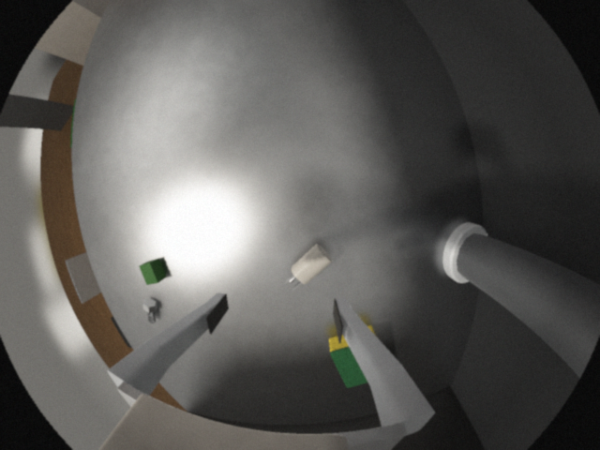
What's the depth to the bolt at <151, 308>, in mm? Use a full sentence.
The depth of the bolt at <151, 308> is 256 mm.
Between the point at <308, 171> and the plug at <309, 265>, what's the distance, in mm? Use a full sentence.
The segment joining the point at <308, 171> and the plug at <309, 265> has a length of 108 mm.
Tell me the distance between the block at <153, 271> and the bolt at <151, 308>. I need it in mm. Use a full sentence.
The straight-line distance between the block at <153, 271> and the bolt at <151, 308> is 86 mm.
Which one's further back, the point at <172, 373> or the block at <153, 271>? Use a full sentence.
Of the point at <172, 373> and the block at <153, 271>, the more remote from the camera is the point at <172, 373>.
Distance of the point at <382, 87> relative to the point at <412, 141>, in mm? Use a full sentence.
The point at <382, 87> lies at a distance from the point at <412, 141> of about 80 mm.
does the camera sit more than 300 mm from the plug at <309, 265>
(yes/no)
No
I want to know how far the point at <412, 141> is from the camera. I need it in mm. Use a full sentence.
Measured from the camera, the point at <412, 141> is 208 mm away.
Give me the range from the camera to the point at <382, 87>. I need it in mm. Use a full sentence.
From the look of it, the point at <382, 87> is 197 mm from the camera.
